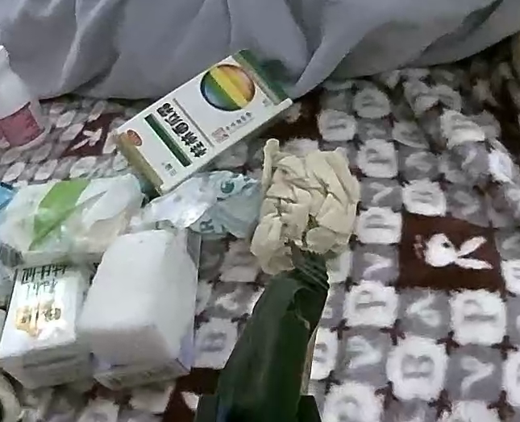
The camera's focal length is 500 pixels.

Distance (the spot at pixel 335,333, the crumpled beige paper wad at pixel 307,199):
65 mm
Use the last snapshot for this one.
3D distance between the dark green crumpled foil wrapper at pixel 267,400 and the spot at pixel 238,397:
8 mm
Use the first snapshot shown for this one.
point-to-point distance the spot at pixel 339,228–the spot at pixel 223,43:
173 mm
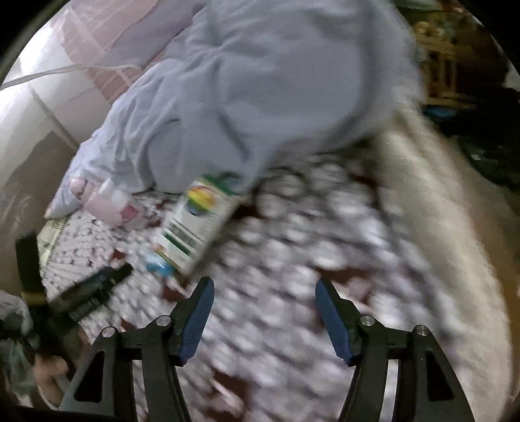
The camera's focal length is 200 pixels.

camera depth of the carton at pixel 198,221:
207 mm
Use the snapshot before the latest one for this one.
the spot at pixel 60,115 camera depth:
509 mm
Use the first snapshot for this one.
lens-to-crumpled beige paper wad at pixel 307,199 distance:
238 mm
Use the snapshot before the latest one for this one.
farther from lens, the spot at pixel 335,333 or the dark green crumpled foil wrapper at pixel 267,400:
the spot at pixel 335,333
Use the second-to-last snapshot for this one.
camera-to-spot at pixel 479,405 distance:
169 mm
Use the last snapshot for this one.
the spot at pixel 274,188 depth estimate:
227 mm
